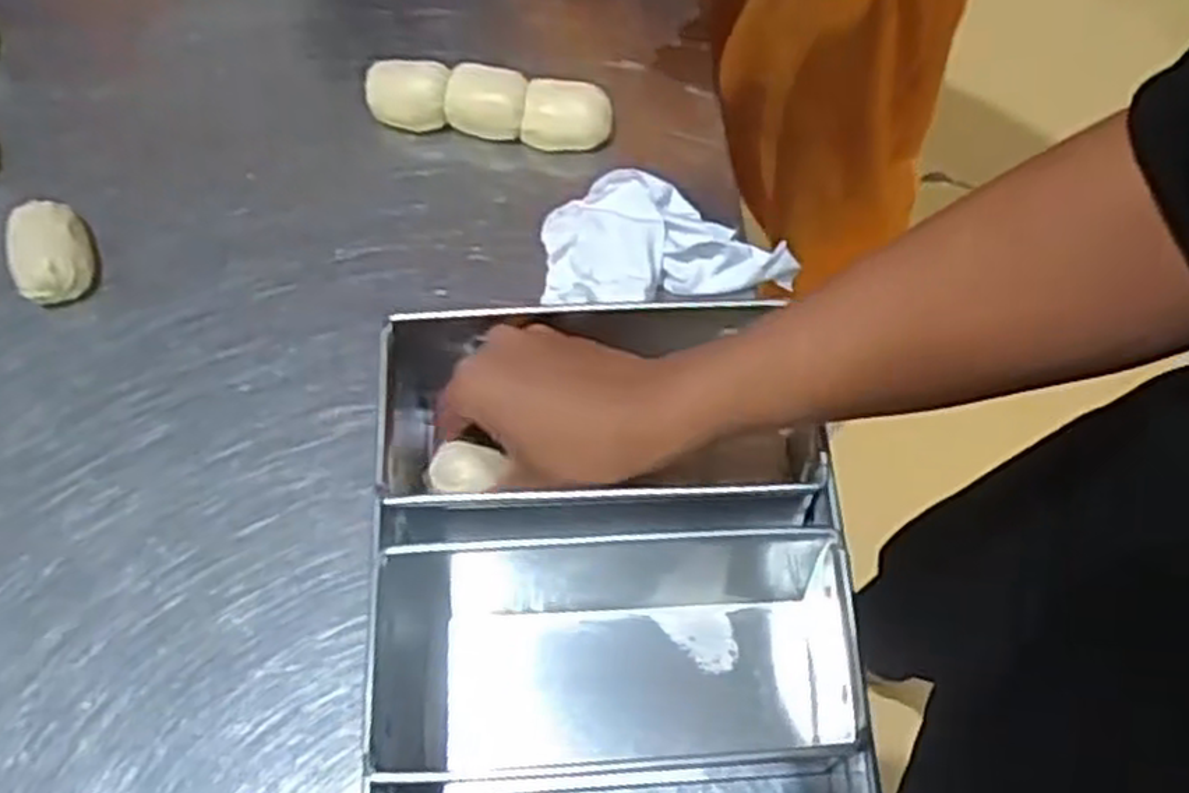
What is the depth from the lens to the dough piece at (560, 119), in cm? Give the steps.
Edge pixels: (520, 119), (613, 118)
True size across the view ~ 5.9 cm
Size in the image = sqrt((613 - 520)**2 + (119 - 118)**2) = 93 px
Focal length ~ 980 px
Distance from the camera = focal length * true size / size in the image = 980 * 5.9 / 93 = 62.2 cm
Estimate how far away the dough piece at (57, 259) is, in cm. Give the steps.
Edge pixels: (51, 200), (51, 306)
True size across the view ~ 6.3 cm
Size in the image = 306 - 200 = 106 px
Distance from the camera = focal length * true size / size in the image = 980 * 6.3 / 106 = 58.2 cm
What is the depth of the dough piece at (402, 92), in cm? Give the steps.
Edge pixels: (364, 94), (444, 94)
True size across the view ~ 5.2 cm
Size in the image = 444 - 364 = 80 px
Distance from the camera = focal length * true size / size in the image = 980 * 5.2 / 80 = 63.7 cm
